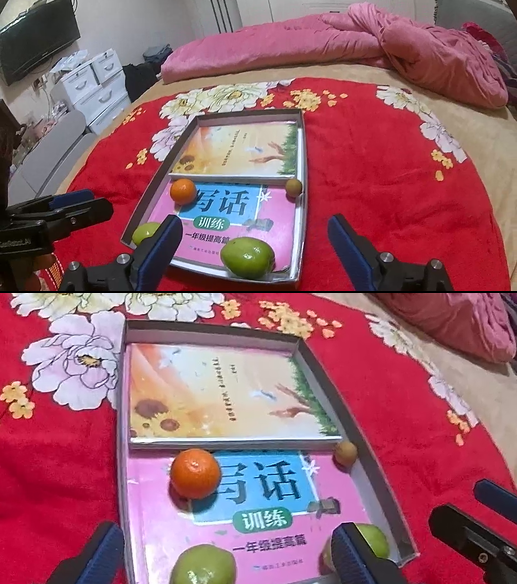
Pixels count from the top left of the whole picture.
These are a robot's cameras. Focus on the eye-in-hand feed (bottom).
**Question:** Any idea how wide the small orange mandarin at <194, 473> is? Measure in cm.
**Answer:** ~3.9 cm.

**Question:** depth check: the small orange mandarin at <194, 473> vs the shallow grey tray at <380, 495>, which is farther
**Answer:** The shallow grey tray.

**Question:** For this image, determine the depth of the pink book at <264, 532>. Measure in cm.
**Answer:** ~24.9 cm.

